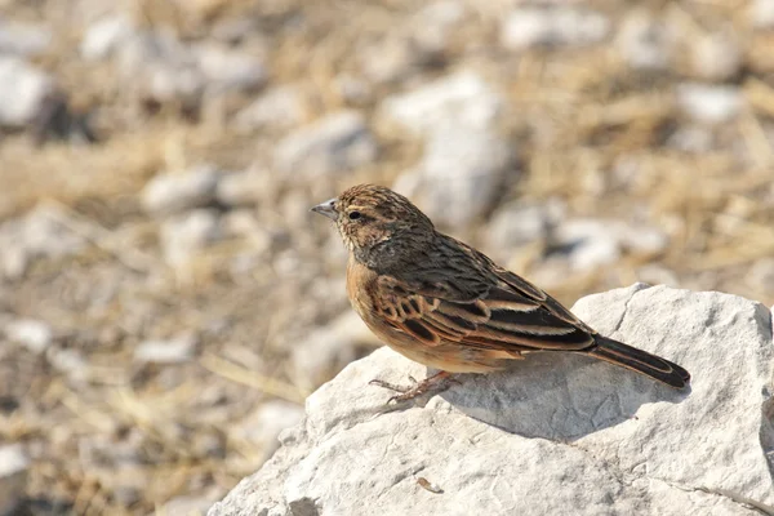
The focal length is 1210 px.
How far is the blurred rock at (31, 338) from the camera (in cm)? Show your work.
Opposite edges: (7, 322), (49, 344)
Real span ≈ 34.7 cm
Span in the image = sqrt((49 - 7)^2 + (344 - 322)^2) = 47 px
Depth = focal length * real span / span in the image = 1210 * 34.7 / 47 = 893.3 cm
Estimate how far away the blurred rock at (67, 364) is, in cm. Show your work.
Opposite edges: (47, 348), (88, 379)
Real span ≈ 36.5 cm
Span in the image = sqrt((88 - 47)^2 + (379 - 348)^2) = 51 px
Depth = focal length * real span / span in the image = 1210 * 36.5 / 51 = 866.0 cm
